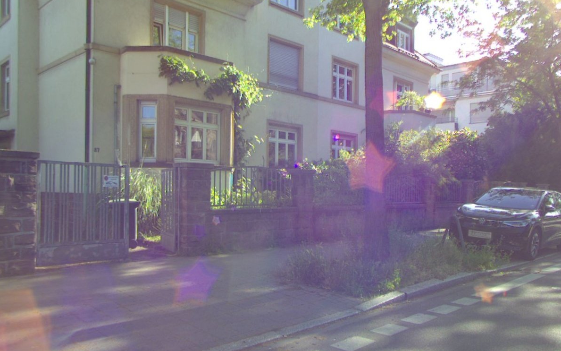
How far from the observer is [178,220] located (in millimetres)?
9319

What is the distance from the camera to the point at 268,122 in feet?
58.8

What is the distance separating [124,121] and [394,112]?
14508 millimetres

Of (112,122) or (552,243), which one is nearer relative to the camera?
(552,243)

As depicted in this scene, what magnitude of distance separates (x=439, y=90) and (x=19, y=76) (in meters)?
36.4

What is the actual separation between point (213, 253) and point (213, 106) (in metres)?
6.52

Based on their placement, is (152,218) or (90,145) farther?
(90,145)

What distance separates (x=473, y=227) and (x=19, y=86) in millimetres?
14424

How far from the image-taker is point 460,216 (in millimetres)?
10000

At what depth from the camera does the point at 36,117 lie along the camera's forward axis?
51.6 feet

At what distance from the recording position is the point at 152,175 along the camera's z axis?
42.7 ft

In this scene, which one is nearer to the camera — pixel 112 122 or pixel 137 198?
pixel 137 198

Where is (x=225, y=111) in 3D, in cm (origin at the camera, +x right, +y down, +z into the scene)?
(-177, -194, 1477)

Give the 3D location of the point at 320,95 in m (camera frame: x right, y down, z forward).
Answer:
(1.67, -3.27, 20.16)

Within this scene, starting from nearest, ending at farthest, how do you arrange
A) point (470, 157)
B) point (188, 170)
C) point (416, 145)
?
point (188, 170) → point (416, 145) → point (470, 157)

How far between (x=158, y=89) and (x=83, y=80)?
2274mm

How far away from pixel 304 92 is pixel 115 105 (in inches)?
335

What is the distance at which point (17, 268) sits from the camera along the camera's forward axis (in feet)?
22.2

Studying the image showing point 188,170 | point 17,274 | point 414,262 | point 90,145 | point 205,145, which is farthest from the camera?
point 205,145

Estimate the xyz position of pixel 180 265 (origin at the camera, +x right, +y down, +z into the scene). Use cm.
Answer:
(-172, 148, 786)

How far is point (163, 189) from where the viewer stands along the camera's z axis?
10.1 m

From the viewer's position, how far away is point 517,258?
34.9 ft

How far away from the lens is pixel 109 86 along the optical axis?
1319 cm
